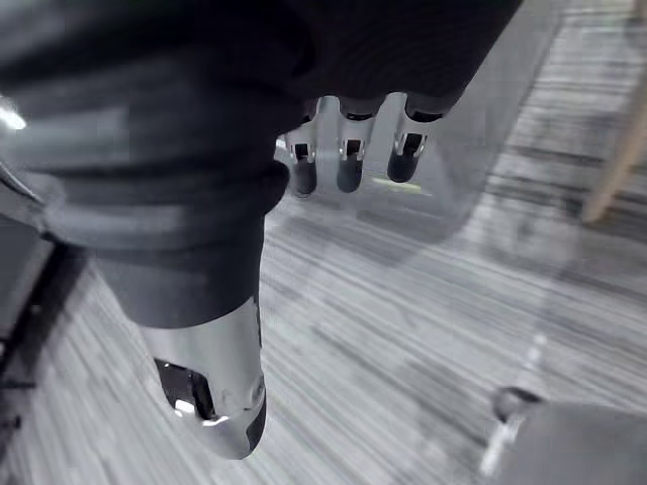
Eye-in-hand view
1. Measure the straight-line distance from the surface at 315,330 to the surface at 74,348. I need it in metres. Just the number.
1.326
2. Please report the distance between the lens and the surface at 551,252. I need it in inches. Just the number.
20.8
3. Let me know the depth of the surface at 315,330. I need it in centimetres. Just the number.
73.4
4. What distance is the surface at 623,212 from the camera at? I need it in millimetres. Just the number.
488
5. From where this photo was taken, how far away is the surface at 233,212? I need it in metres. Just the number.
0.055
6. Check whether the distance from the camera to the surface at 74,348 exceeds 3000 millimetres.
No
